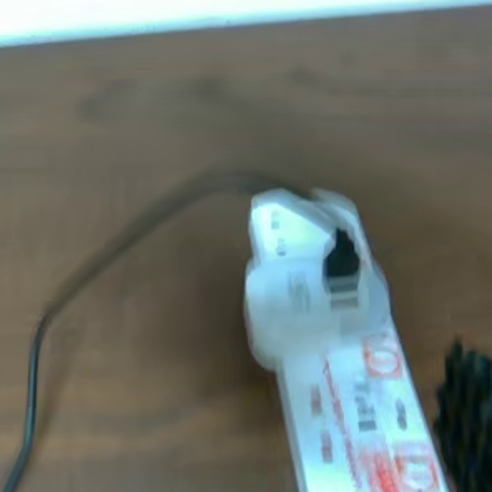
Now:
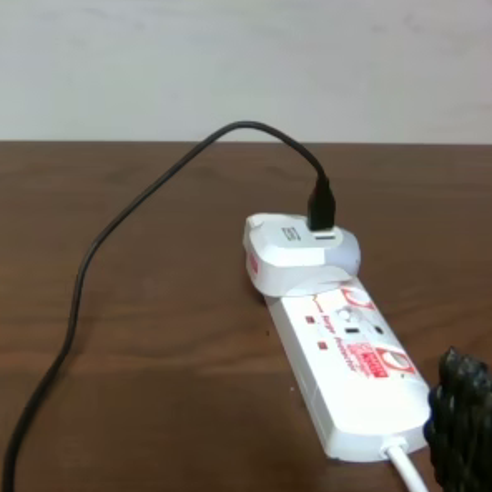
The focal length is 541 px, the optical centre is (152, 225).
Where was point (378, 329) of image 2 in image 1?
[401, 421]
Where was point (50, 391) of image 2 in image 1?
out of view
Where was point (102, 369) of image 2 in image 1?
[73, 456]
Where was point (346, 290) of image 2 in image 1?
[368, 350]
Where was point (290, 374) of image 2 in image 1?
[289, 460]
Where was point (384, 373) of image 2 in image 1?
out of view
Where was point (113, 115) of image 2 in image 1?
[87, 6]
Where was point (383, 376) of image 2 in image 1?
out of view
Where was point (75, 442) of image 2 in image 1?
out of view
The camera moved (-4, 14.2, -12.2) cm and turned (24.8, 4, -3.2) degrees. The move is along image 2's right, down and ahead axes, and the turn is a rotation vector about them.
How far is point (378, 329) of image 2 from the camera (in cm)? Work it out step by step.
In image 1: (401, 421)
Lens distortion: small
With the camera's turn undone = (401, 421) rotated by (-24.8, -4, 3.2) degrees = (405, 765)
Disparity in y = 765 - 329 = 436 px
Pixels from centre = 765 - 225 = 540 px
Depth = (focal length * move down - pixels from centre * move ahead) / disparity = (541 * 14.2 - 540 * (-12.2)) / 436 = (7682.2 - (-6588)) / 436 = 14270.2 / 436 = 32.7 cm
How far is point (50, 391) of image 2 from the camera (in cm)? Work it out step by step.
In image 1: out of view, so can't triangulate
Depth by eye ~ 31.3 cm
